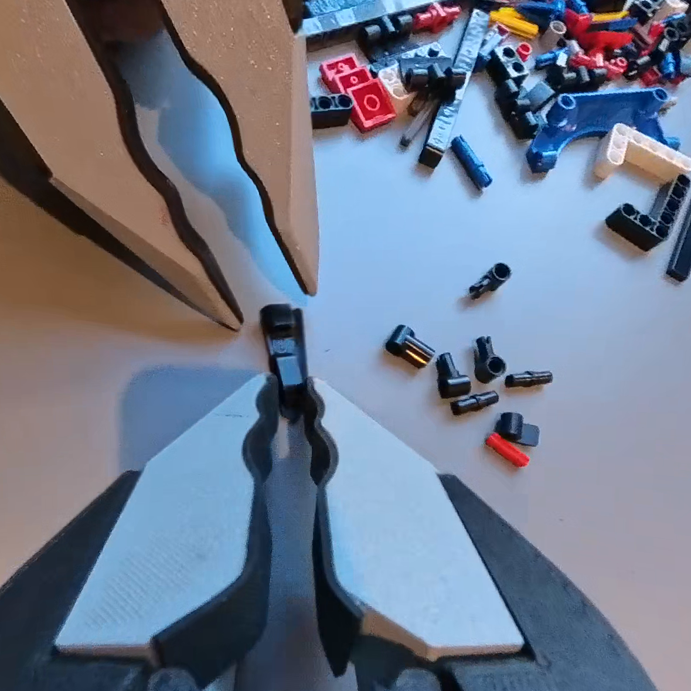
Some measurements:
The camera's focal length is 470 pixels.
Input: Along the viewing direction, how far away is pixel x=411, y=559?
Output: About 73 millimeters.
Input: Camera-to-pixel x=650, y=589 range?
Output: About 160 millimeters.
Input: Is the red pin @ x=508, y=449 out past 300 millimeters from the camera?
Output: No.
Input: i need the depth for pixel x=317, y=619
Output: About 126 millimeters.
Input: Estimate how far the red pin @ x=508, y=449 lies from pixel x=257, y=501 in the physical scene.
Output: About 105 millimeters.
